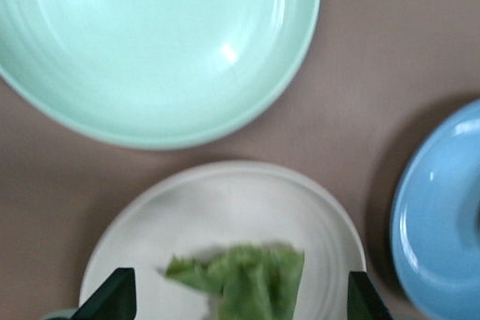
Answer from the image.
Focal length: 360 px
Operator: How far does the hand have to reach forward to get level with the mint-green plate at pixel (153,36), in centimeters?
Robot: Close to 6.6 centimeters.
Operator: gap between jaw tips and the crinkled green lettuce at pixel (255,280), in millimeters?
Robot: I estimate 88 millimeters.
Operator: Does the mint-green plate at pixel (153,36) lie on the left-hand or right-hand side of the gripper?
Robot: I'd say left.
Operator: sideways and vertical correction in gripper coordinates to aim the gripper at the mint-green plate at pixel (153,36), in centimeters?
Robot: The alignment correction needed for the mint-green plate at pixel (153,36) in the gripper's own frame is 5.8 centimeters left and 12.7 centimeters up.
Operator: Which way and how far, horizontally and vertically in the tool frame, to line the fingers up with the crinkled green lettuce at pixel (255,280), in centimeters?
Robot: Move the gripper 0.3 centimeters right and 3.4 centimeters down.
